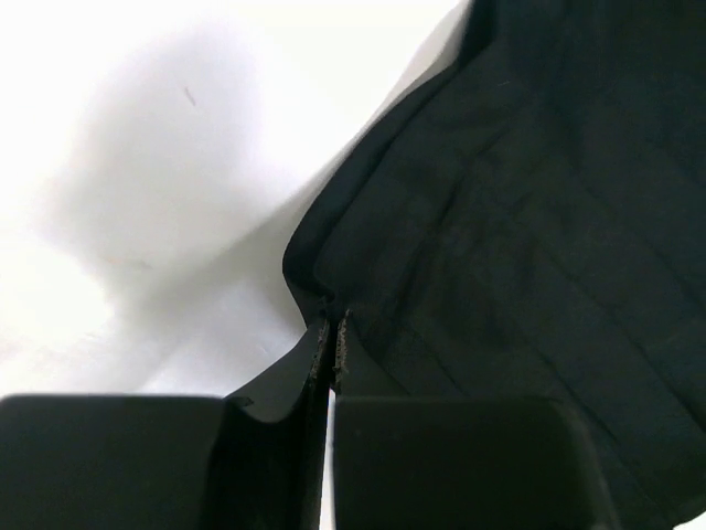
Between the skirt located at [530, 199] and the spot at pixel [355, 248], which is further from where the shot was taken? The skirt located at [530, 199]
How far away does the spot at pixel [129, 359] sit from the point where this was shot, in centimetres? 17.4 centimetres
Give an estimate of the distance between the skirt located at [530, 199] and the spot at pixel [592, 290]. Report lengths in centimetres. 6.8 centimetres
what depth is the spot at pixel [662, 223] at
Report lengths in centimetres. 24.8 centimetres
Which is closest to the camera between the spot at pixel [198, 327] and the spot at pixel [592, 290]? The spot at pixel [198, 327]
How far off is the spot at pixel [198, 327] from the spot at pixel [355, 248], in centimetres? 7.5 centimetres
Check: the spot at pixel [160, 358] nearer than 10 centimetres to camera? No
